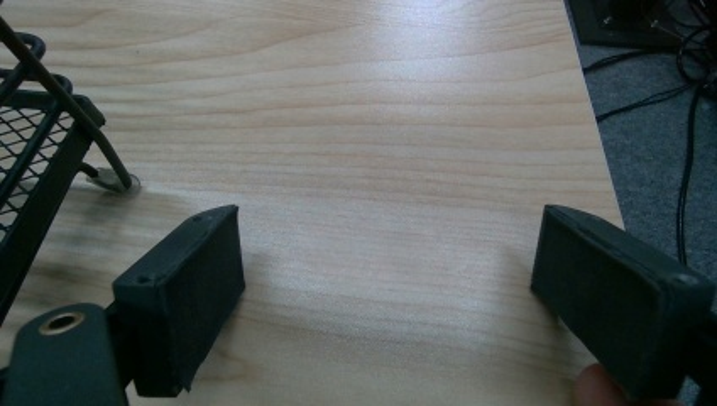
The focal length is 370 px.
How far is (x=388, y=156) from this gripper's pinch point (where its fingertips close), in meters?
0.02

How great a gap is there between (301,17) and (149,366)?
0.454 feet

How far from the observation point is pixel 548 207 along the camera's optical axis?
0.270ft

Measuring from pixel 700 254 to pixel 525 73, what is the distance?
817 millimetres

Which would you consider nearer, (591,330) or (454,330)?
(591,330)

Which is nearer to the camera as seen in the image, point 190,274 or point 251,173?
point 190,274

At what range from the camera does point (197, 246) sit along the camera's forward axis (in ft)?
0.22

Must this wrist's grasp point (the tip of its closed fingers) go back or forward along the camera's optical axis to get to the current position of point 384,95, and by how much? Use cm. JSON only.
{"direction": "forward", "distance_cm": 1.9}

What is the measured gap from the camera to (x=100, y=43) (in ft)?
0.48

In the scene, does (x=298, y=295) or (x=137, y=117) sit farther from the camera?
(x=137, y=117)

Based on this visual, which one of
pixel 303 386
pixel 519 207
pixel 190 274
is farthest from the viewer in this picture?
pixel 519 207

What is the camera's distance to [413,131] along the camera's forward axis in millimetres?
124

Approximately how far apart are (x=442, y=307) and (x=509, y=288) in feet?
0.06

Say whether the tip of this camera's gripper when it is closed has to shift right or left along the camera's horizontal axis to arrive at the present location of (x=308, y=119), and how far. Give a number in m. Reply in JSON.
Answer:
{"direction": "left", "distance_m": 0.026}

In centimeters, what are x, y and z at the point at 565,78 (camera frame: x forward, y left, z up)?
(13.4, -7.6, 4.5)

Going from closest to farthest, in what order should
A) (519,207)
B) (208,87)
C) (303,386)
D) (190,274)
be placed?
1. (190,274)
2. (303,386)
3. (519,207)
4. (208,87)

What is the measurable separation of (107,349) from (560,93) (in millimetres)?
146

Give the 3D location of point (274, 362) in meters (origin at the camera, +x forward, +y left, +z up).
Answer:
(0.090, 0.020, -0.039)

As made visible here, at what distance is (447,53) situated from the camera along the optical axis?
141 millimetres

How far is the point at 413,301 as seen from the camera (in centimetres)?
9.7

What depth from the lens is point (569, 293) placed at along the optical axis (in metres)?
0.07

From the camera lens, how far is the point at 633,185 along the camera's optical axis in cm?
76.0

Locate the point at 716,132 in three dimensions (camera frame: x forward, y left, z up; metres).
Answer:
(0.812, -0.795, 0.155)

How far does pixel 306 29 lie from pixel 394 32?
0.116 ft

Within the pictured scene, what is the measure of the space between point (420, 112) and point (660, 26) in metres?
1.20

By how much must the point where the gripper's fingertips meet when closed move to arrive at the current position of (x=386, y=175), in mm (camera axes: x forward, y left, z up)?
(3, 0, 15)

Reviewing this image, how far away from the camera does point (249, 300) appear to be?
0.10m
